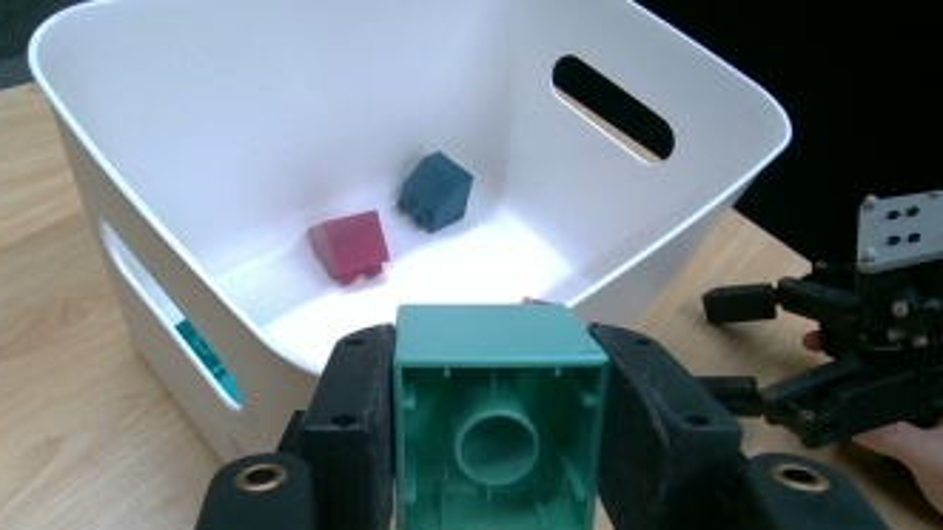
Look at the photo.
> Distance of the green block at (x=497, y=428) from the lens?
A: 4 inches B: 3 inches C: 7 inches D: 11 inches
A
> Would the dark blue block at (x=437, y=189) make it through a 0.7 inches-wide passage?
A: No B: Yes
A
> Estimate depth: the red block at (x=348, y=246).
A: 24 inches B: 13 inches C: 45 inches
B
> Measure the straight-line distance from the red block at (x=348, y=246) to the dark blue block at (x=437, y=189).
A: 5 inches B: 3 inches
B
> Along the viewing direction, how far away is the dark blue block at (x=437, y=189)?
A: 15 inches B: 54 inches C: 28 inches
A
